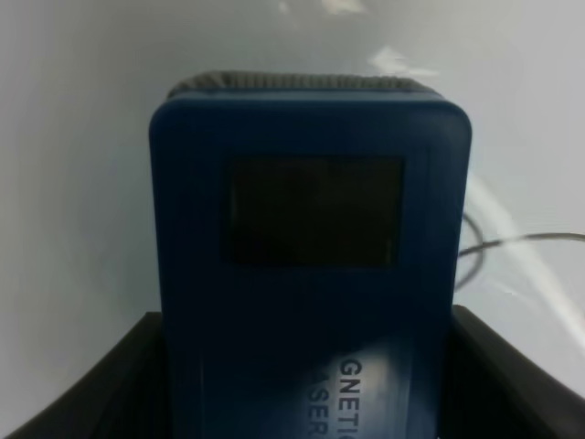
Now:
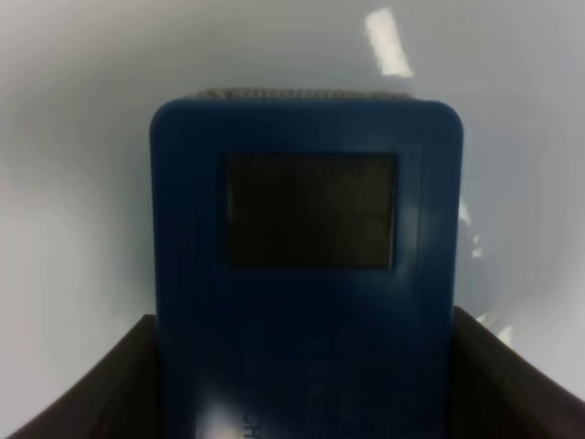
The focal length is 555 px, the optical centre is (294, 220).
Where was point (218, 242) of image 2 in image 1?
moved
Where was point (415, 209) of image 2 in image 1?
moved
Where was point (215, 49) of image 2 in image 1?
out of view
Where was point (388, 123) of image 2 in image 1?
moved
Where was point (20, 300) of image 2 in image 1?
out of view
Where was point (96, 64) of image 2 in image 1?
out of view
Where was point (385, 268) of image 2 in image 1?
moved
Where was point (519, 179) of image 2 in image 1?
out of view
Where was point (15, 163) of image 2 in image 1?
out of view
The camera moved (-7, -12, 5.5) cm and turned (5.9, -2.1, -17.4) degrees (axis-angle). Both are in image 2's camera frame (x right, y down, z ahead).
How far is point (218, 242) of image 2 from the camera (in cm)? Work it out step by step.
In image 1: it moved, so can't triangulate
Estimated depth ≈ 10.1 cm
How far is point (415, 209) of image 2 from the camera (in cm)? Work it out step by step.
In image 1: it moved, so can't triangulate
Estimated depth ≈ 10.1 cm
